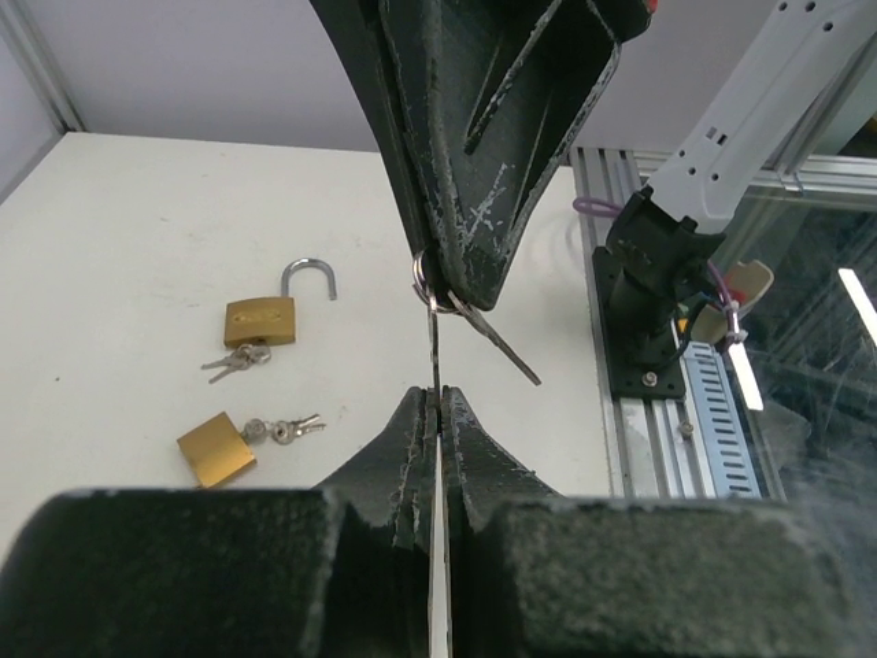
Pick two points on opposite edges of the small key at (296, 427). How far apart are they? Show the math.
Real span ≈ 4.3 cm
Endpoints: (273, 437), (320, 417)
Apparent span = √((320 - 273)² + (437 - 417)²) = 51 px
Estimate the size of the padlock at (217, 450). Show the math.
Real span ≈ 4.5 cm
Endpoints: (191, 466), (241, 436)
Apparent span = √((241 - 191)² + (466 - 436)²) = 58 px
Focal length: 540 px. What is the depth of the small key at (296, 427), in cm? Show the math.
Distance = focal length × real span / apparent span = 540 × 4.3 / 51 = 45.5 cm
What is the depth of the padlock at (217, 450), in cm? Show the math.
Distance = focal length × real span / apparent span = 540 × 4.5 / 58 = 41.9 cm
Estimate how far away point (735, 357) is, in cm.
53.8
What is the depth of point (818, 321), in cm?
57.2
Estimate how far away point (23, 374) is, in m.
0.50
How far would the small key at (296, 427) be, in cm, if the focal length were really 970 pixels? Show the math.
Distance = focal length × real span / apparent span = 970 × 4.3 / 51 = 81.8 cm
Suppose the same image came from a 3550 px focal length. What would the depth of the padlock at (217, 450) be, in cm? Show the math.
Distance = focal length × real span / apparent span = 3550 × 4.5 / 58 = 275.4 cm
